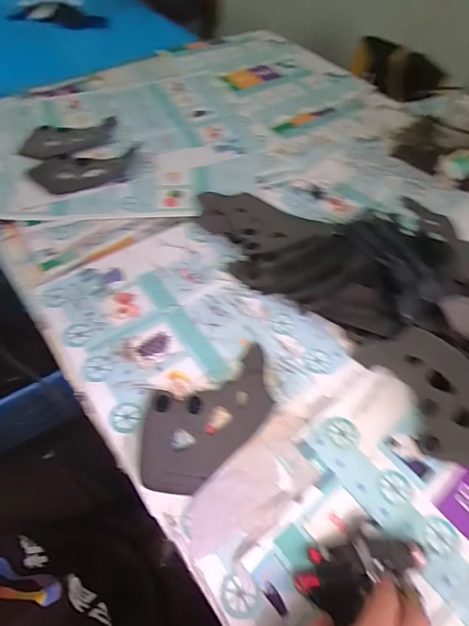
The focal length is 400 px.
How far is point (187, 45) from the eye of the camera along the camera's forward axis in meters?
1.159

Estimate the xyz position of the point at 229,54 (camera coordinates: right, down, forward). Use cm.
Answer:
(-1.6, -76.6, 117.2)

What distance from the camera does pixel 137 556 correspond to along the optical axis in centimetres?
60.4

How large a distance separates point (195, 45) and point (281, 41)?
0.864 ft

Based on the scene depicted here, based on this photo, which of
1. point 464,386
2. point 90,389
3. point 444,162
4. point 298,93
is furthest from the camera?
point 298,93

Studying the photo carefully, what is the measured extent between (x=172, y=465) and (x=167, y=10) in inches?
61.33

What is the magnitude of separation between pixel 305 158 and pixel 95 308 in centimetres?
56.5

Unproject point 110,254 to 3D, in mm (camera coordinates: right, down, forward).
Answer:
(-209, -98, 666)

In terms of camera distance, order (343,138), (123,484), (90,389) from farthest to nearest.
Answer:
(343,138) > (123,484) > (90,389)

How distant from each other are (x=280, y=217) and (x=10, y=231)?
48.2 cm

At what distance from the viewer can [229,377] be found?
0.545 meters

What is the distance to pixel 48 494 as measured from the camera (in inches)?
25.08

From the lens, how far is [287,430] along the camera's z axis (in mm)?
504

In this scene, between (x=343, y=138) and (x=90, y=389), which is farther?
(x=343, y=138)

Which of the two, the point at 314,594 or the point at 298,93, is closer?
the point at 314,594

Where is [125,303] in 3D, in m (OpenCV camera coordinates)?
(-0.169, -0.015, 0.616)

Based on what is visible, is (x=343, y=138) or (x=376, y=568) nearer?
(x=376, y=568)

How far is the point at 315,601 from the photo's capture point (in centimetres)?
39.4

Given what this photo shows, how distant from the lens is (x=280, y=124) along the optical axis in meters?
0.958

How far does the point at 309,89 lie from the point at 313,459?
95.6cm

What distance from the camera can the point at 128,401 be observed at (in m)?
0.521

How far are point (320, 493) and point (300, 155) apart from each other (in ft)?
2.292

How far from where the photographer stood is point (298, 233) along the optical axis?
64.9 cm
